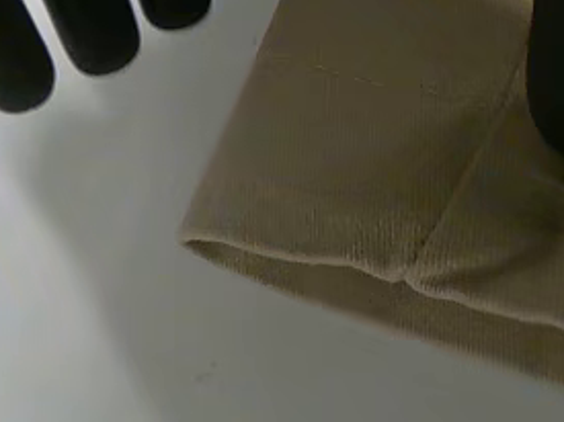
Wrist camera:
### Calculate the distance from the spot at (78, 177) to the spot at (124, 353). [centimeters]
4.5 centimeters

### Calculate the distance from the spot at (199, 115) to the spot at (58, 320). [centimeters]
5.3 centimeters

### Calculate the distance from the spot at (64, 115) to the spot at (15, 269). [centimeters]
3.9 centimeters

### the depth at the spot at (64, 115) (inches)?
7.4 inches

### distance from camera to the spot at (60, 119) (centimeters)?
18.7 centimeters

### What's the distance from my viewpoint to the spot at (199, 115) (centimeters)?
17.8 centimeters

